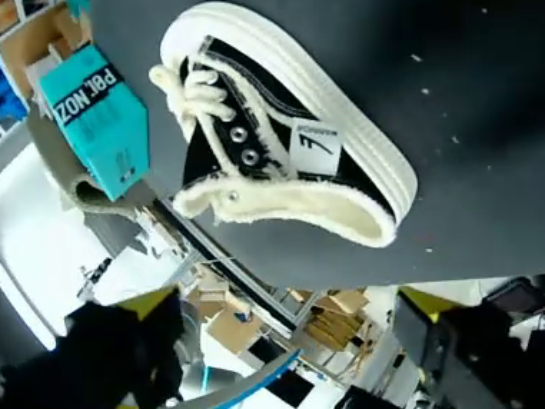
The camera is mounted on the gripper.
[request] Is point (87, 142) nearer the camera than point (279, 66) is? Reply YES or NO.
[reply] NO
[request] Estimate the camera's range to point (113, 232). (Unit: cm)
[reply] 280.3 cm
[request] What's the distance from my viewpoint to point (335, 156)? (Unit: cm)
[reply] 19.4 cm
[request] need distance point (335, 156) to point (129, 253)
(Unit: cm)
[reply] 324.9 cm
[request] Which has the larger distance to the camera, point (238, 70) or point (129, 253)?
[reply] point (129, 253)
